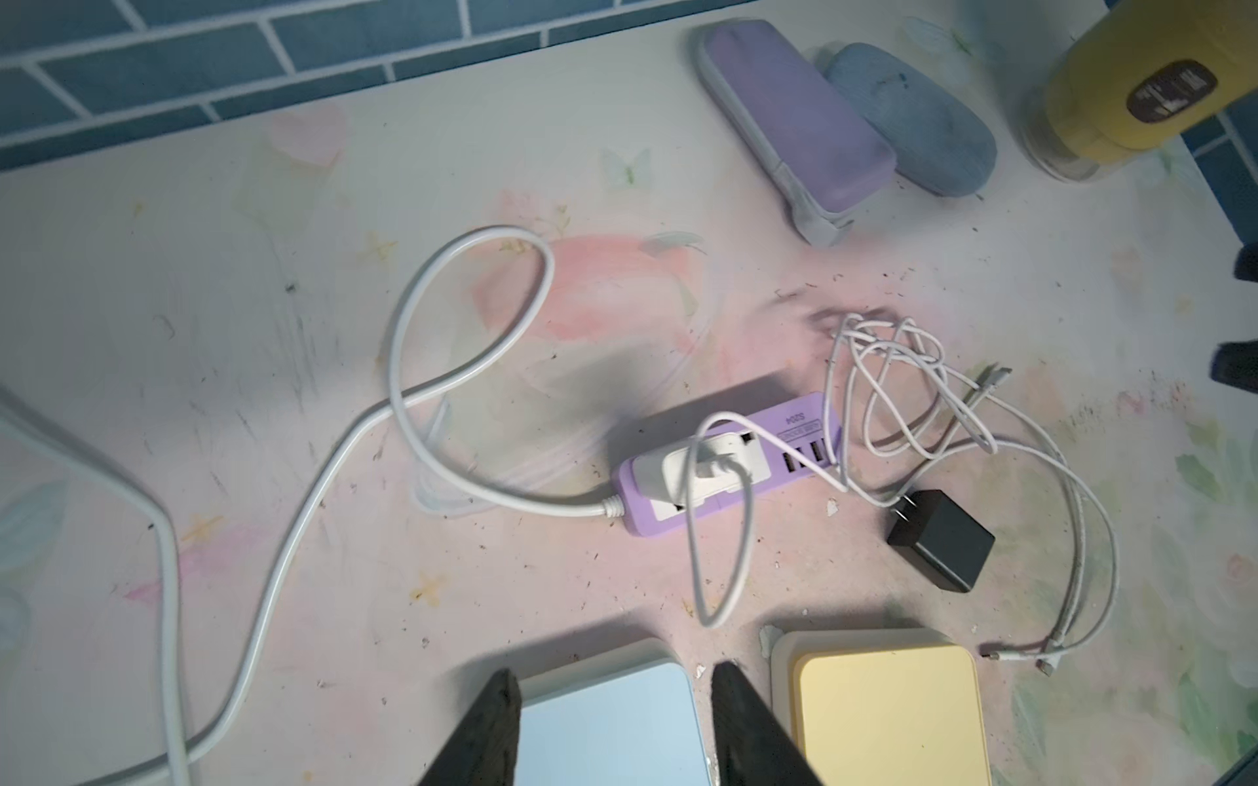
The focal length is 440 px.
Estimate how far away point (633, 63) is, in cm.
35.8
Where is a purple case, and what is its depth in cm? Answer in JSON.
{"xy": [827, 159], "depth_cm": 31.8}
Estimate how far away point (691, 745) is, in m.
0.258
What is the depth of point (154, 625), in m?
0.248
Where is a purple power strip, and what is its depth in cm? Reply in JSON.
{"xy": [793, 418], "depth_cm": 29.7}
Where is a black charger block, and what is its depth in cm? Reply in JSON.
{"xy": [937, 536], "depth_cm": 30.5}
